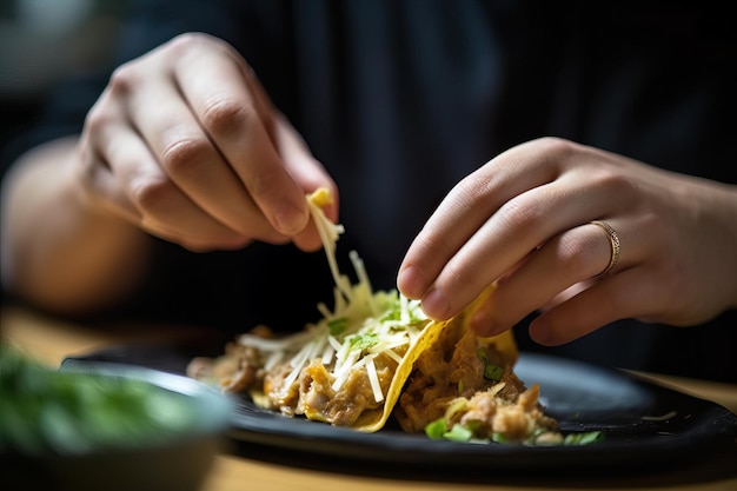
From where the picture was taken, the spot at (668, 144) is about 0.785 meters away.
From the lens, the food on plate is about 0.530 meters away.
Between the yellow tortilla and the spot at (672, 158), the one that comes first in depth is the yellow tortilla.
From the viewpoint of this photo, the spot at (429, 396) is 0.514 meters away.
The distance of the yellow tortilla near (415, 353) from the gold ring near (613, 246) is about 0.090 meters.
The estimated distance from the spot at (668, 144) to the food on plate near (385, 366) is 0.324 meters.
